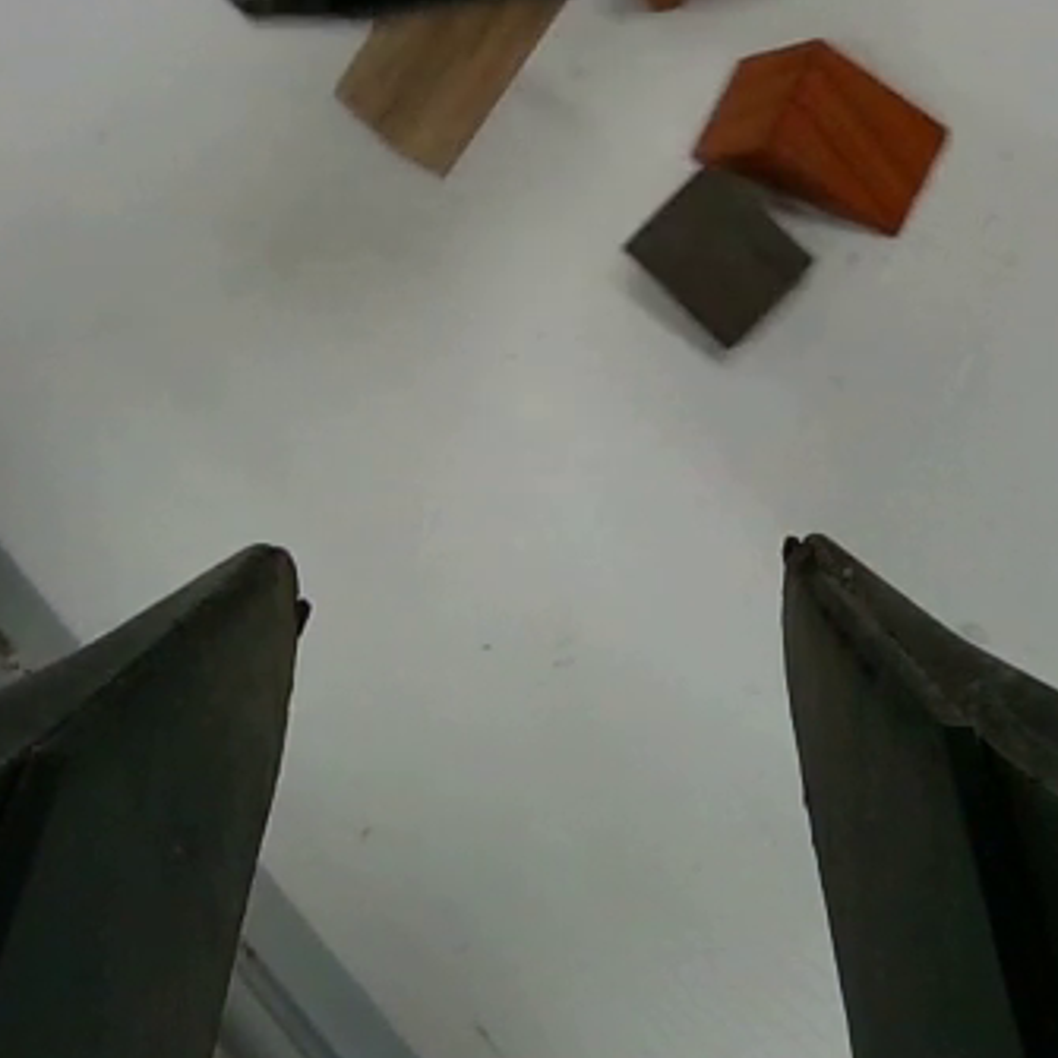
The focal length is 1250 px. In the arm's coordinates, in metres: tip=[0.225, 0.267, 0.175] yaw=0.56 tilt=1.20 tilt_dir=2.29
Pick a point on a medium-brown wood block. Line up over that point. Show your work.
Medium-brown wood block: pixel (810, 124)
Where the gripper would land: (810, 663)
Offset right in the picture ≈ 0.015 m
Offset up in the picture ≈ 0.116 m
Picture right, in the arm's axes = (cos(yaw), sin(yaw)) = (cos(0.56), sin(0.56)) = (0.847, 0.531)
Picture up, in the arm's axes = (-sin(yaw), cos(yaw)) = (-0.531, 0.847)
Move = offset right × picture right + offset up × picture up = 0.015 × (0.847, 0.531) + 0.116 × (-0.531, 0.847) = (-0.049, 0.106) m
Goal = tip + move = (0.225, 0.267) + (-0.049, 0.106) = (0.176, 0.373) m
Length of the move = √((-0.049)² + 0.106²) = 0.117 m
Lined up to begin with (within 0.02 m)? 0.117 ≥ 0.02, so no
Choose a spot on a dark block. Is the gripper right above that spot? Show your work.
Dark block: pixel (712, 247)
Where the gripper would land: (810, 663)
Offset right in the picture ≈ -0.011 m
Offset up in the picture ≈ 0.093 m
Picture right, in the arm's axes = (cos(yaw), sin(yaw)) = (cos(0.56), sin(0.56)) = (0.847, 0.531)
Picture up, in the arm's axes = (-sin(yaw), cos(yaw)) = (-0.531, 0.847)
Move = offset right × picture right + offset up × picture up = -0.011 × (0.847, 0.531) + 0.093 × (-0.531, 0.847) = (-0.059, 0.073) m
Goal = tip + move = (0.225, 0.267) + (-0.059, 0.073) = (0.166, 0.340) m
Length of the move = √((-0.059)² + 0.073²) = 0.094 m
Lined up (within 0.02 m)? 0.094 ≥ 0.02, so no
